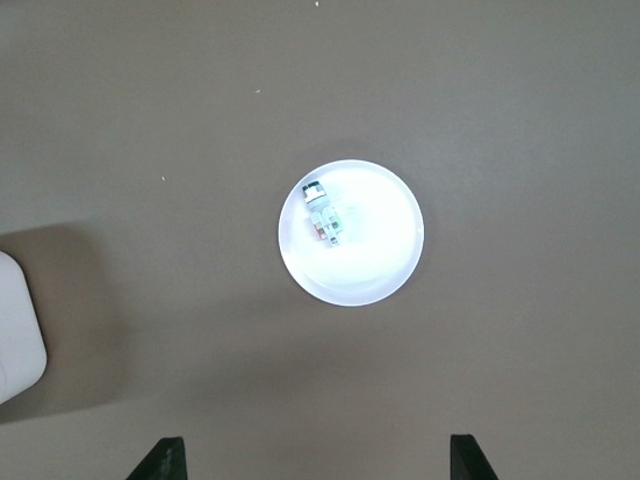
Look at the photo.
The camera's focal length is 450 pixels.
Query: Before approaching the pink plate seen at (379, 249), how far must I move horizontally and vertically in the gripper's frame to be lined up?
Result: It's 6 centimetres right and 5 centimetres up.
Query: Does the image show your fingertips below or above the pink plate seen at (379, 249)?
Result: In the image, the fingertips are below the pink plate seen at (379, 249).
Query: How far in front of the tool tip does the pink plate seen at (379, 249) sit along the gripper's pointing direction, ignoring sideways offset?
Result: 43 centimetres forward.
